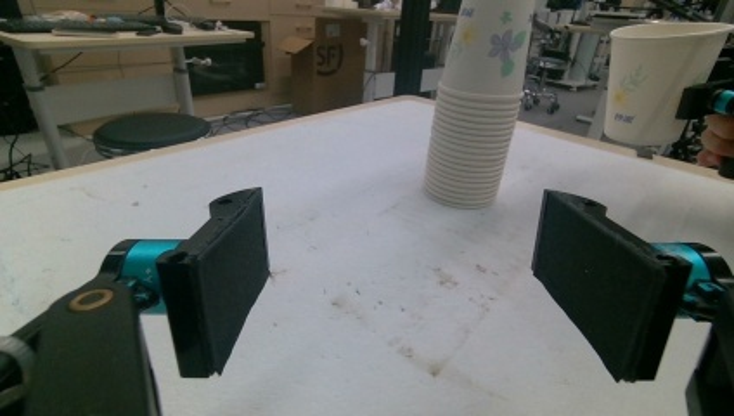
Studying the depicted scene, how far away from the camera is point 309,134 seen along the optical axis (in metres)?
0.50

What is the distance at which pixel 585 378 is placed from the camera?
19.3 cm

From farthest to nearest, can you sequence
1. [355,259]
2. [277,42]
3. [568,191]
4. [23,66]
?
[277,42] > [23,66] > [568,191] > [355,259]

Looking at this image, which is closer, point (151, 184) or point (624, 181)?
point (151, 184)

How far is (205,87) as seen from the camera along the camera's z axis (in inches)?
101.81

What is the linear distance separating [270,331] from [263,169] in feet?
0.74

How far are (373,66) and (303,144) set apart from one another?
7.459 ft

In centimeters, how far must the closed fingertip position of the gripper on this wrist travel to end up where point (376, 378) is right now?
10.6

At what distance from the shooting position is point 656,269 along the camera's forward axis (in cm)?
6.3

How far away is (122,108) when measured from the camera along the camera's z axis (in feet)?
5.97

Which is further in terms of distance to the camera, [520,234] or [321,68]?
[321,68]

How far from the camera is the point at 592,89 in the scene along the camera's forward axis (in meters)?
4.27

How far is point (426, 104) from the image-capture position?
694mm

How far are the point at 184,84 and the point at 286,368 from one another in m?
2.00

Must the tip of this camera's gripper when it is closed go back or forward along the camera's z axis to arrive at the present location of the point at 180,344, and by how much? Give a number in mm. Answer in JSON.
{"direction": "back", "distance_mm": 51}

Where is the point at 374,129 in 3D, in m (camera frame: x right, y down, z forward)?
(0.011, -0.113, 0.540)

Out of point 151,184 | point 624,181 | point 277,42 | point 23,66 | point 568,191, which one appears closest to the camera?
point 151,184

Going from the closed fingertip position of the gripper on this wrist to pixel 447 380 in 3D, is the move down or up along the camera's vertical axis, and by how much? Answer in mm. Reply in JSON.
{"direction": "down", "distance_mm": 79}

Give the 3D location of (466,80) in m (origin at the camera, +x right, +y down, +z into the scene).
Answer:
(0.080, -0.102, 0.301)

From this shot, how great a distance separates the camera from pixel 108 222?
0.29 m

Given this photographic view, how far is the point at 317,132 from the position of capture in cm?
51.3

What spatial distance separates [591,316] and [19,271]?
0.31m

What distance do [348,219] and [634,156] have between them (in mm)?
437

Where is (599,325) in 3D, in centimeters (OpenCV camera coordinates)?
(4.8, 2.4, 7.7)

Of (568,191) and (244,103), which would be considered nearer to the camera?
(568,191)

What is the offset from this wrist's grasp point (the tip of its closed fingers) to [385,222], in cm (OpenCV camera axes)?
(0.5, 0.5, 20.2)

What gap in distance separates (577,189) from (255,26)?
2.77m
